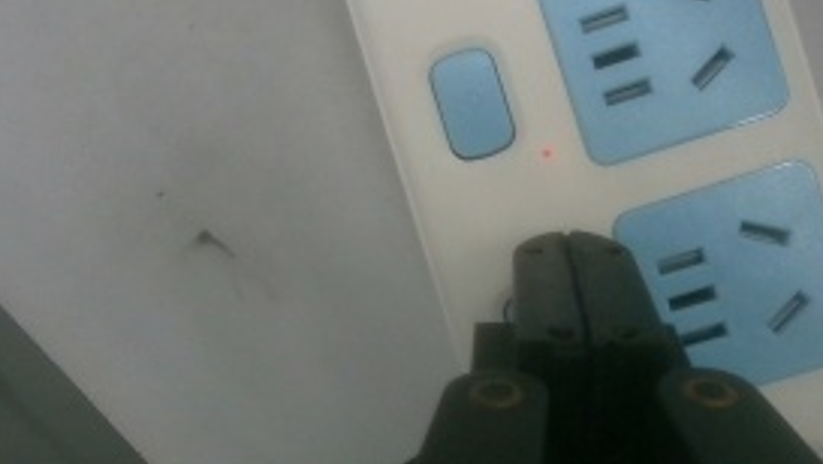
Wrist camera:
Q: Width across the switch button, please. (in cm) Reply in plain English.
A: Width-wise, the switch button comes in at 1.1 centimeters.
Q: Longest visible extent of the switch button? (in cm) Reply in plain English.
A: Measured end to end, the switch button is approximately 1.8 centimeters.
